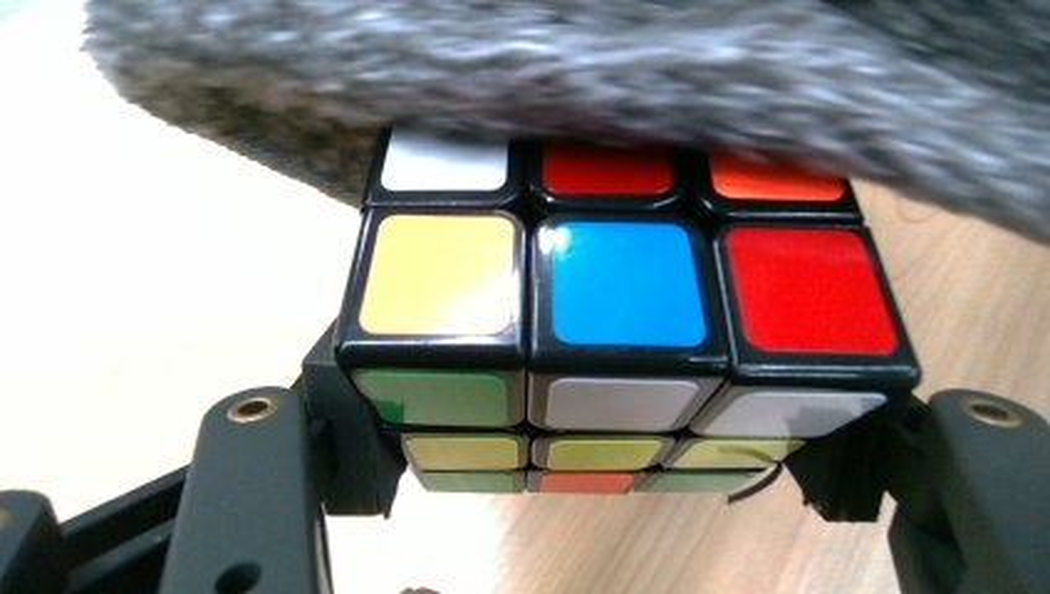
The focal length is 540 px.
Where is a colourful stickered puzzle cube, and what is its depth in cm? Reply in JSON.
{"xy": [622, 325], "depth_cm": 6.3}
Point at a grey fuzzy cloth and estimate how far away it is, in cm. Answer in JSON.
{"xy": [655, 68], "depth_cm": 7.5}
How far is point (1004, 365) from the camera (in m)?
0.16
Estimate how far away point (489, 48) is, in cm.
7.8
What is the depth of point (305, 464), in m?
0.06
